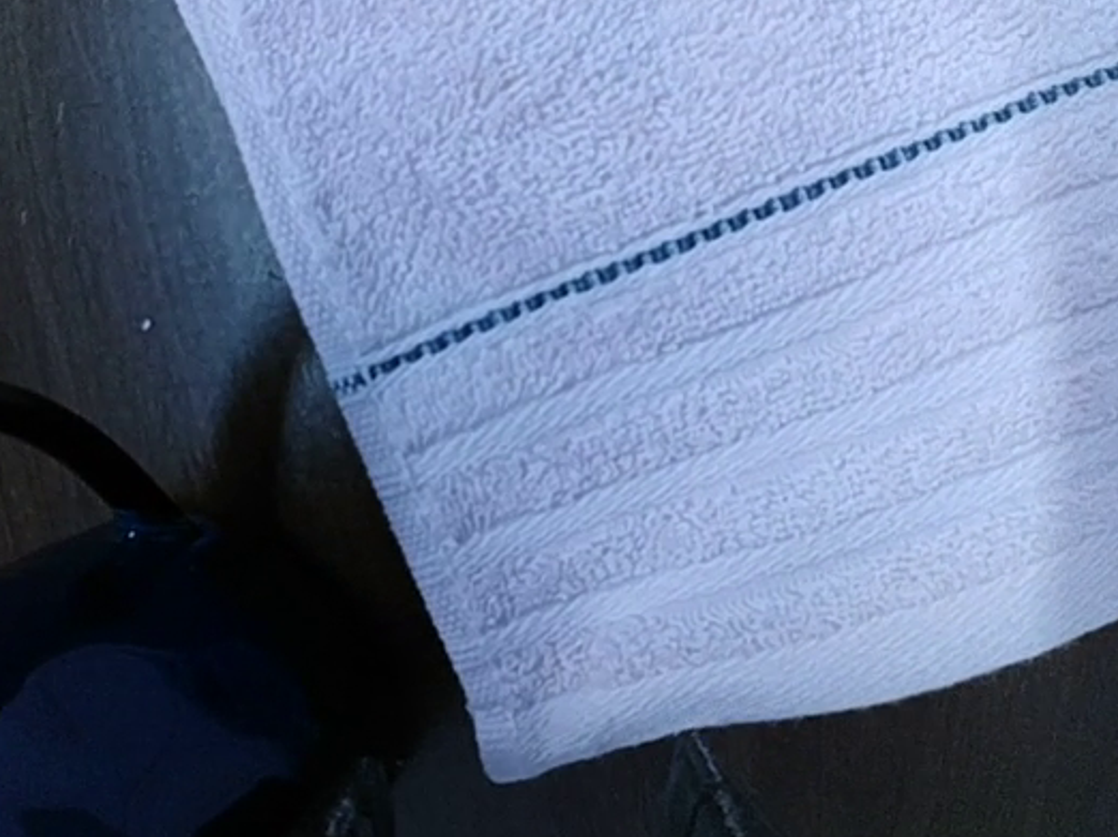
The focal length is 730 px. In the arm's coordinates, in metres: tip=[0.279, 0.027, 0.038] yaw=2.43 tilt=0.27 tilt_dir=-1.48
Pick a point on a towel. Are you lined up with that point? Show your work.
Towel: at (744, 326)
Going straight down, the gripper lands at: (559, 692)
Gap right in the image ≈ 0.027 m
Gap up in the image ≈ 0.062 m
Image right, in the arm's axes = (cos(yaw), sin(yaw)) = (cos(2.43), sin(2.43)) = (-0.757, 0.653)
Image up, in the arm's axes = (-sin(yaw), cos(yaw)) = (-0.653, -0.757)
Move = gap right × image right + gap up × image up = 0.027 × (-0.757, 0.653) + 0.062 × (-0.653, -0.757) = (-0.061, -0.029) m
Target = tip + move = (0.279, 0.027) + (-0.061, -0.029) = (0.218, -0.002) m
Distance to move = √((-0.061)² + (-0.029)²) = 0.068 m
Lined up (within 0.02 m)? 0.068 ≥ 0.02, so no
